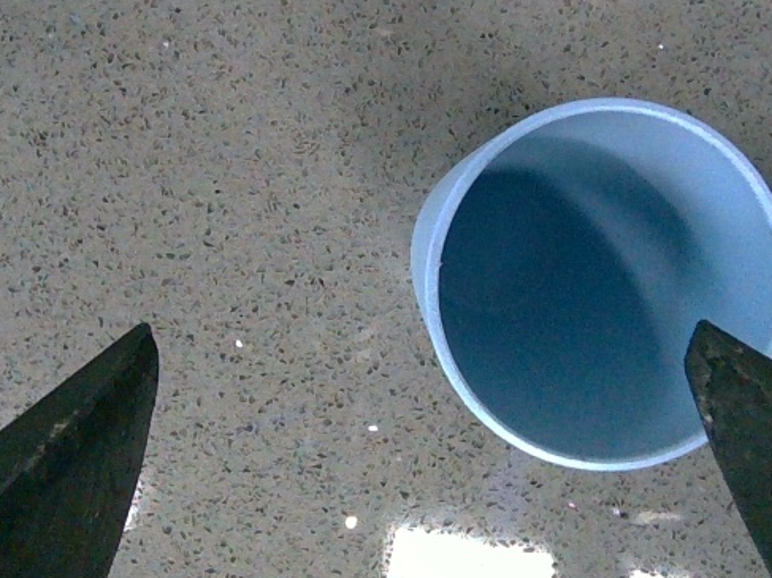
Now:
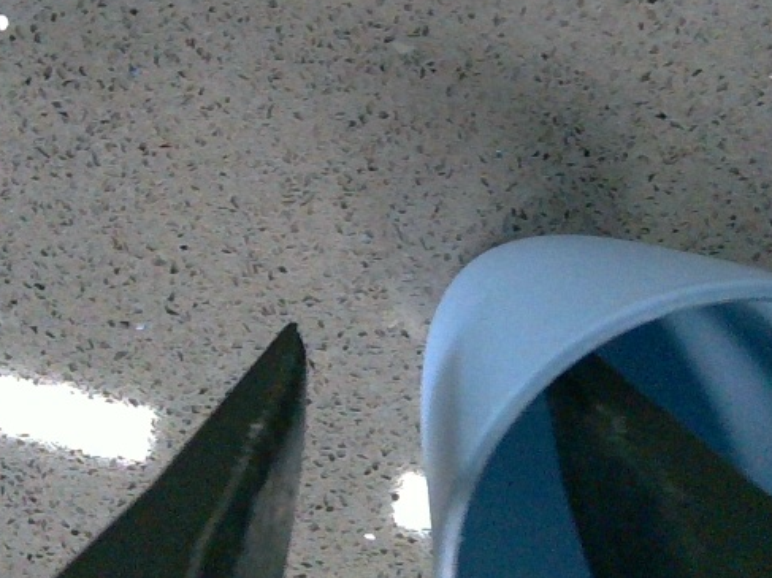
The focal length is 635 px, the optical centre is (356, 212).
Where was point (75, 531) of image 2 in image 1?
hidden
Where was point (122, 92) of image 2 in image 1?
[171, 71]
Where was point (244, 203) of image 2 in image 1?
[266, 153]
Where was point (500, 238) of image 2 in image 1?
hidden
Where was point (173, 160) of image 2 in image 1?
[210, 122]
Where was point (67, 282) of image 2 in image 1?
[126, 220]
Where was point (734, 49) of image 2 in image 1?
[629, 29]
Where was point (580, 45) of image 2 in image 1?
[515, 28]
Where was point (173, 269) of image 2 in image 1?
[211, 207]
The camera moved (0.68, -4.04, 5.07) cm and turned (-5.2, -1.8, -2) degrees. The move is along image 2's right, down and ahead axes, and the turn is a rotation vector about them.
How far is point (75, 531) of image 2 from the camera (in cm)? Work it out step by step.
Match in image 1: hidden, so can't triangulate
Depth ≈ 18.6 cm
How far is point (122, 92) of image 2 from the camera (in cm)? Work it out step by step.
Match in image 1: (171, 71)
Lens distortion: small
With the camera's turn undone = (171, 71) rotated by (5.2, 1.8, 2) degrees = (194, 4)
Disparity in y = 4 − 92 = -88 px
Pixels from centre = 4 − 212 = -208 px
Depth = (focal length × move down − pixels from centre × move ahead) / disparity = (635 × (-4.04) − (-208) × 5.07) / (-88) = (-2565.4 − (-1054.56)) / (-88) = -1510.84 / (-88) = 17.2 cm
